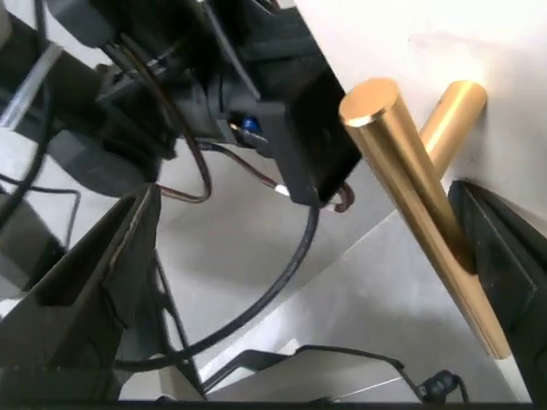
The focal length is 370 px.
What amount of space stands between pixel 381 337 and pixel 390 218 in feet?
0.86

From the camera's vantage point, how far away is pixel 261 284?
35.91 inches

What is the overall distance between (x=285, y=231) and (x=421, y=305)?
30.8 cm

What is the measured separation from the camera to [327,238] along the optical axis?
859mm

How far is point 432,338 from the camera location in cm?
67.7

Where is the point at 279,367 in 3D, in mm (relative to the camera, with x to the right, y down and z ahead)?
(11, 284, 651)

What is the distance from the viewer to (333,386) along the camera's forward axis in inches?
23.68

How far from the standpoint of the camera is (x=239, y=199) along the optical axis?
28.13 inches

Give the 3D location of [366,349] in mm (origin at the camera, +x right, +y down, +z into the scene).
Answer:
(189, 293, 753)

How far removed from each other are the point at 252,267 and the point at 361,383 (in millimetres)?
358

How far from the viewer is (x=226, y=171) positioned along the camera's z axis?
663 mm

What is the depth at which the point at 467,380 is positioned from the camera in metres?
0.61

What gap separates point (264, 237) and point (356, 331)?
0.28 m

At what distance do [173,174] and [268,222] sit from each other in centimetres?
22.0

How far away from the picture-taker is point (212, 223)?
29.45 inches

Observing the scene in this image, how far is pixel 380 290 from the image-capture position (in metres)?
0.79

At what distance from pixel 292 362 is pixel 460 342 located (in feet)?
0.97

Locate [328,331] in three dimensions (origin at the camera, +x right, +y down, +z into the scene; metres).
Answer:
(0.126, 0.290, 0.849)
